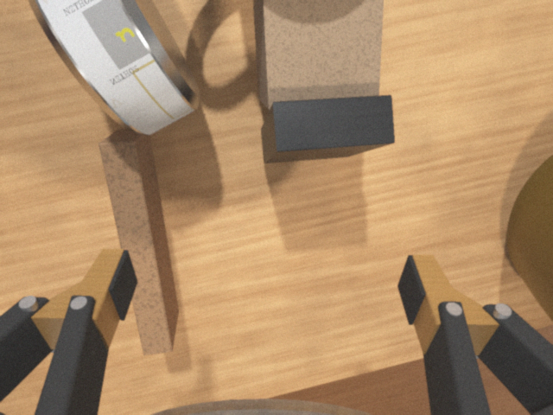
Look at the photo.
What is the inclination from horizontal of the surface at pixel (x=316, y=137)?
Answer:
19°.
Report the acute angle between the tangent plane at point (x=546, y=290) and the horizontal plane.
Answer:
79°.
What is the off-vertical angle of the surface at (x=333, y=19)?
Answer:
90°.
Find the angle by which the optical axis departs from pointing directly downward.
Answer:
22°.
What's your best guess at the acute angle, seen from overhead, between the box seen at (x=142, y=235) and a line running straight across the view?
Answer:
87°.
